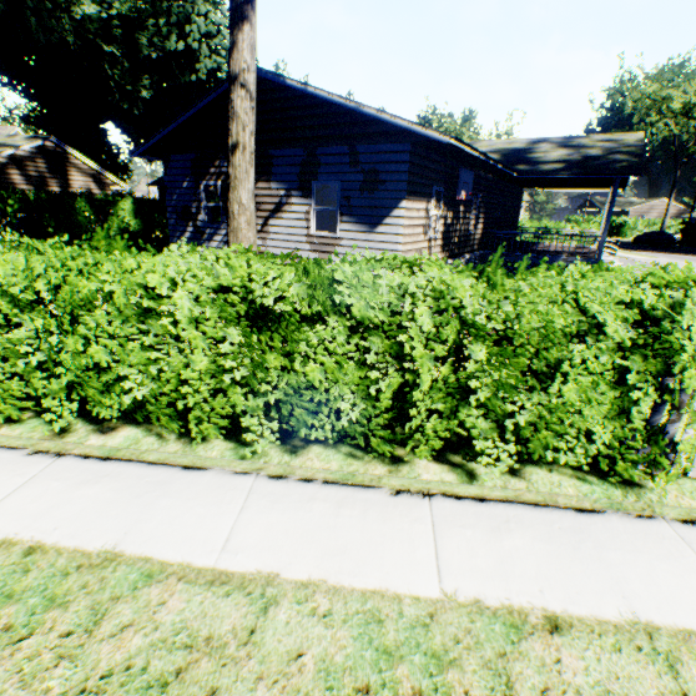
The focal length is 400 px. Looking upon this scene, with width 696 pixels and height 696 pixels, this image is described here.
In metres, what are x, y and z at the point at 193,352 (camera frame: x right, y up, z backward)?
(-1.76, -0.05, -4.49)

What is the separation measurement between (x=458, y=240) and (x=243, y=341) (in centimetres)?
1354

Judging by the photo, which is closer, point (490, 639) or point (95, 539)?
point (490, 639)

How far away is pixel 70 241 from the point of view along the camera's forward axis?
53.6 ft

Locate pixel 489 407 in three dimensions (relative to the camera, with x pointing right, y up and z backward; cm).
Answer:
(148, -62, -426)

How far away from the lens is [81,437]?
486cm

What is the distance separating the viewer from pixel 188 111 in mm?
13174

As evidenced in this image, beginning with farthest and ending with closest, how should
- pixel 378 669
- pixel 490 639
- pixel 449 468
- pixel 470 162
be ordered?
pixel 470 162 > pixel 449 468 > pixel 490 639 > pixel 378 669

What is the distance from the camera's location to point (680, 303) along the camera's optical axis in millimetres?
3999

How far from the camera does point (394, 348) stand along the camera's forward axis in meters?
4.21

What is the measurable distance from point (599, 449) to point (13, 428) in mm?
6918

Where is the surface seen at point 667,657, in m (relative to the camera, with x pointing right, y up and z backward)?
(2.08, -2.02, -2.69)

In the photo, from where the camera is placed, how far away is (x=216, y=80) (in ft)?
101

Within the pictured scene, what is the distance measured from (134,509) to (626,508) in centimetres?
474

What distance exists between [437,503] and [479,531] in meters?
0.46

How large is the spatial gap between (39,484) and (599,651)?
491 centimetres

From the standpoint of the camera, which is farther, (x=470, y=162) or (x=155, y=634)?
(x=470, y=162)

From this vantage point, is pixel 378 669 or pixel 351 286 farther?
pixel 351 286

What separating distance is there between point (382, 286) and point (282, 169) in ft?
33.1

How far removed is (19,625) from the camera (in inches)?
103

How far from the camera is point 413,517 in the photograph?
377cm

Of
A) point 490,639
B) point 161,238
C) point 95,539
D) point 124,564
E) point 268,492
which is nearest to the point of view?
point 490,639

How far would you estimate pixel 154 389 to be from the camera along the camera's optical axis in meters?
4.45
